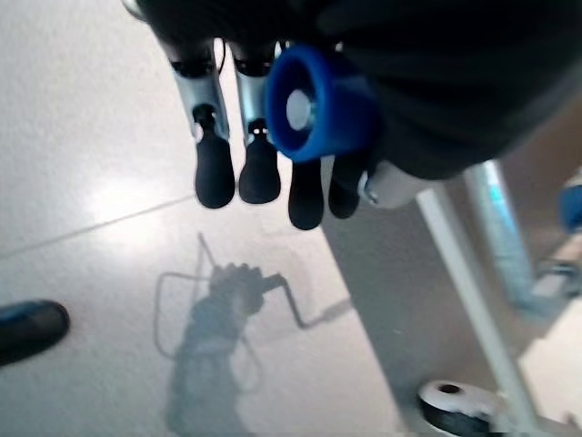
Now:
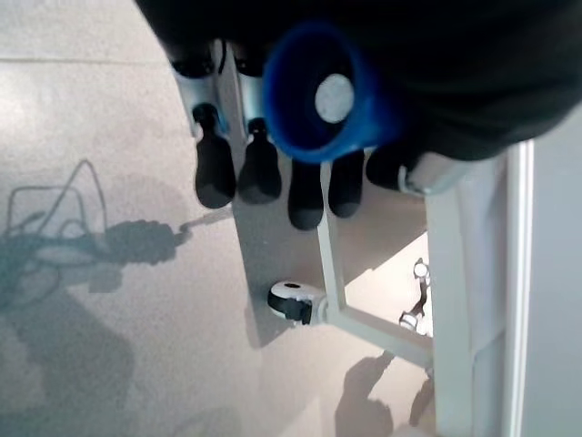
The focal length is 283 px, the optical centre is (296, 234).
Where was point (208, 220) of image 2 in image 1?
[329, 317]
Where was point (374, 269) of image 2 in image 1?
[549, 339]
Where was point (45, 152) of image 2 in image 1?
[178, 286]
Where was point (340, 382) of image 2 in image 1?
out of view
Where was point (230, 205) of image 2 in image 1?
[350, 296]
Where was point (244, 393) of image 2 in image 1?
out of view
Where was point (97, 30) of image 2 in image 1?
hidden
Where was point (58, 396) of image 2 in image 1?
out of view
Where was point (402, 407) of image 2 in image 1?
out of view
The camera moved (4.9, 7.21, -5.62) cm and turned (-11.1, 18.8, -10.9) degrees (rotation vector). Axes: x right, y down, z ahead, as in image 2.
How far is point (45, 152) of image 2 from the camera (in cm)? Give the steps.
Match in image 1: (178, 286)
Lens distortion: small
Without the rotation = (178, 286) rotated by (11.1, -18.8, 10.9) degrees = (44, 197)
Shift in y = 197 - 152 = 45 px
Pixels from centre = 197 - 234 = -37 px
Depth = (focal length * move down - pixels from centre * move ahead) / shift = (283 * 7.21 - (-37) * (-5.62)) / 45 = (2040.43 - 207.94) / 45 = 1832.49 / 45 = 40.7 cm
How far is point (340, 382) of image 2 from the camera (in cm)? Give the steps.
Match in image 1: out of view, so can't triangulate
Depth by eye: about 83.0 cm
